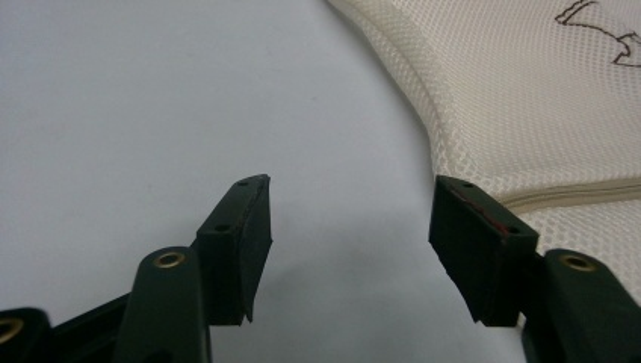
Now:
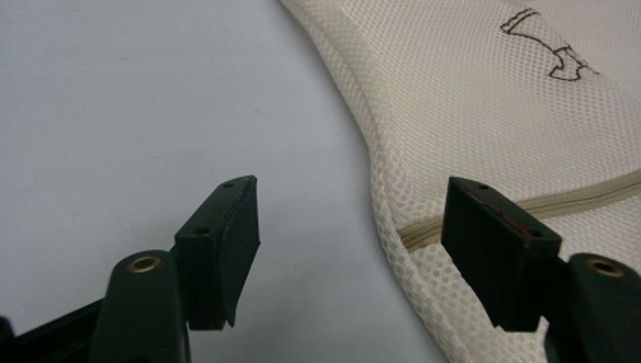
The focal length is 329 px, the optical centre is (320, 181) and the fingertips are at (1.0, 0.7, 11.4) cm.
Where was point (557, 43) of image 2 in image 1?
[620, 30]
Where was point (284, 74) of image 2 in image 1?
[338, 66]
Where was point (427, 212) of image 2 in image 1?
[494, 188]
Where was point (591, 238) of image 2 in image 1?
out of view
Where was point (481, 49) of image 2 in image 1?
[535, 40]
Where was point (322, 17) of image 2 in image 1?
[374, 11]
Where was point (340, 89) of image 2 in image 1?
[395, 78]
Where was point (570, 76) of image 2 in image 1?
[637, 62]
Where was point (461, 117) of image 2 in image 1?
[520, 103]
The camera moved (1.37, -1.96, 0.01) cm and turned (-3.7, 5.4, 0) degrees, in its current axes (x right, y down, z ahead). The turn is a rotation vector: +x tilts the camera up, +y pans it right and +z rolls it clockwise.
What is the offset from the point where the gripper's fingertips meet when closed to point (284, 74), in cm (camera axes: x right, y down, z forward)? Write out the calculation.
Match in image 1: (338, 66)
Lens distortion: small
Without the rotation = (338, 66) rotated by (3.7, -5.4, 0) degrees = (307, 42)
Disparity in y = 42 − 74 = -32 px
Pixels from centre = 42 − 181 = -139 px
Depth = (focal length × move down − pixels from centre × move ahead) ÷ disparity = (329 × (-1.96) − (-139) × 0.01) ÷ (-32) = (-644.84 − (-1.39)) ÷ (-32) = -643.45 ÷ (-32) = 20.1 cm
Right of the camera = (x − centre x) × depth ÷ focal length = (284 − 320) × 20.1 ÷ 329 = -2.2 cm
Down from the camera = (y − centre y) × depth ÷ focal length = (74 − 181) × 20.1 ÷ 329 = -6.5 cm
From the fingertips = (right, down, depth) − fingertips = (-2.2, -6.5, 20.1) − (1.0, 0.7, 11.4) = (-3.2, -7.2, 8.7) cm
Between the fingers? no
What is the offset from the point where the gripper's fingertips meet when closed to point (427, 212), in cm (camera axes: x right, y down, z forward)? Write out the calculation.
Match in image 1: (494, 188)
Lens distortion: small
Without the rotation = (494, 188) rotated by (3.7, -5.4, 0) degrees = (456, 167)
Disparity in y = 167 − 212 = -45 px
Pixels from centre = 167 − 181 = -14 px
Depth = (focal length × move down − pixels from centre × move ahead) ÷ disparity = (329 × (-1.96) − (-14) × 0.01) ÷ (-45) = (-644.84 − (-0.14)) ÷ (-45) = -644.7 ÷ (-45) = 14.3 cm
Right of the camera = (x − centre x) × depth ÷ focal length = (427 − 320) × 14.3 ÷ 329 = 4.7 cm
Down from the camera = (y − centre y) × depth ÷ focal length = (212 − 181) × 14.3 ÷ 329 = 1.3 cm
From the fingertips = (right, down, depth) − fingertips = (4.7, 1.3, 14.3) − (1.0, 0.7, 11.4) = (3.7, 0.6, 2.9) cm
Between the fingers? no
